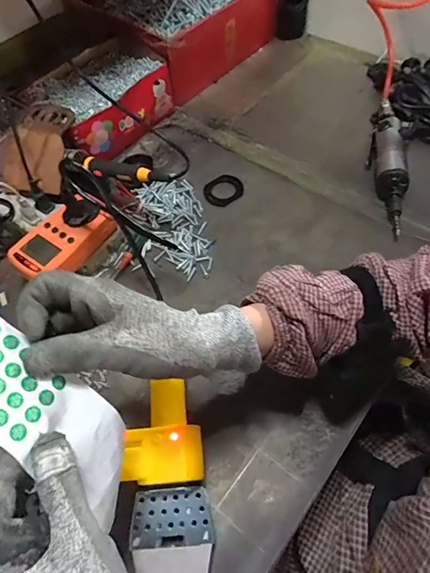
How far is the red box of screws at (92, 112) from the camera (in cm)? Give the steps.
Opposite edges: (14, 91), (173, 108)
Physical span across the line of sight: about 26.0 cm
Apparent span = sqrt((173 - 14)^2 + (108 - 91)^2) = 160 px
Focal length: about 400 px
Depth = focal length * physical span / apparent span = 400 * 26.0 / 160 = 65.0 cm
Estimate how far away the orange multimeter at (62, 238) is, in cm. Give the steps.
Opposite edges: (25, 277), (102, 213)
Physical span across the line of sight: about 12.2 cm
Apparent span = sqrt((102 - 25)^2 + (277 - 213)^2) = 100 px
Depth = focal length * physical span / apparent span = 400 * 12.2 / 100 = 48.8 cm
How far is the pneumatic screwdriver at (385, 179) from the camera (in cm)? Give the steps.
Opposite edges: (383, 102), (397, 241)
Physical span across the line of sight: about 20.2 cm
Apparent span = sqrt((397 - 383)^2 + (241 - 102)^2) = 140 px
Depth = focal length * physical span / apparent span = 400 * 20.2 / 140 = 57.7 cm
